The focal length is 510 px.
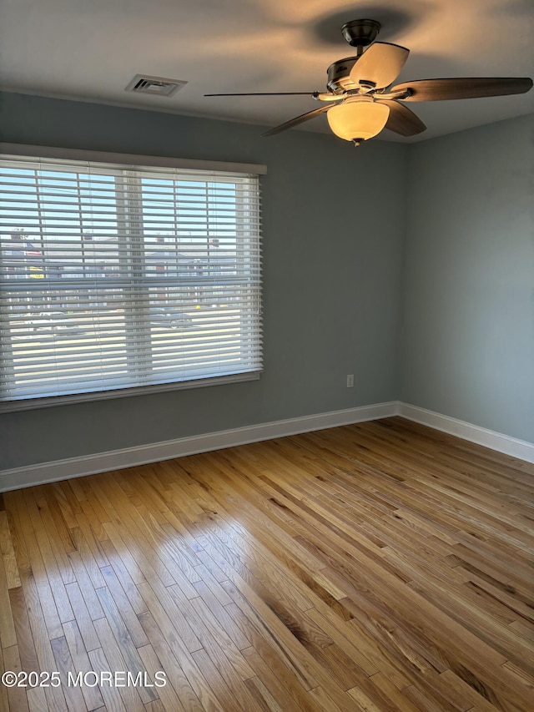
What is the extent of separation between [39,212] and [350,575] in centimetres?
273

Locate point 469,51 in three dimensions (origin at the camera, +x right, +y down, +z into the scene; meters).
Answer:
(0.98, -1.47, 2.45)

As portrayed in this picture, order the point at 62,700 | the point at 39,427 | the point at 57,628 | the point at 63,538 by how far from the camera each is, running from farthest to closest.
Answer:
the point at 39,427 > the point at 63,538 > the point at 57,628 > the point at 62,700

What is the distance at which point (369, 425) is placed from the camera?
462cm

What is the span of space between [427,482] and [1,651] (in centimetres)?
259

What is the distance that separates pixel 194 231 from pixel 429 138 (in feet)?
7.28

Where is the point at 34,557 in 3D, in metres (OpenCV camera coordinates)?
(-1.17, 1.01, 2.54)

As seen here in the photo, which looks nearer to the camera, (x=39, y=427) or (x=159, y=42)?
(x=159, y=42)

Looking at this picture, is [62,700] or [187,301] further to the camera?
[187,301]

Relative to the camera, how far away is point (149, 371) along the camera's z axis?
3.62m

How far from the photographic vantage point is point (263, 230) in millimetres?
3934

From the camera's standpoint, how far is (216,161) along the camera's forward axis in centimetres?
364

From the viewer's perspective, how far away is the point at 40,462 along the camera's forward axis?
335 centimetres

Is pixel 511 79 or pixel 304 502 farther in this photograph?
pixel 304 502

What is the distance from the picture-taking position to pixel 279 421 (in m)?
4.27

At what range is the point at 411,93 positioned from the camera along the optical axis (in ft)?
6.77

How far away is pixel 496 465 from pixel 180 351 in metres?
2.45

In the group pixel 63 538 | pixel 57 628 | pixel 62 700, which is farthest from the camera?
pixel 63 538

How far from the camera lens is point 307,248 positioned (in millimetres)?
4168

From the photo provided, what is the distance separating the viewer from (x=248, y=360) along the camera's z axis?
13.1ft

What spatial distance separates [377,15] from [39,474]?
3.19m

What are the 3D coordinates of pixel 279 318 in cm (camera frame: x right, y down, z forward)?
(10, -31, 412)

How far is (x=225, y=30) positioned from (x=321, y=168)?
204 cm
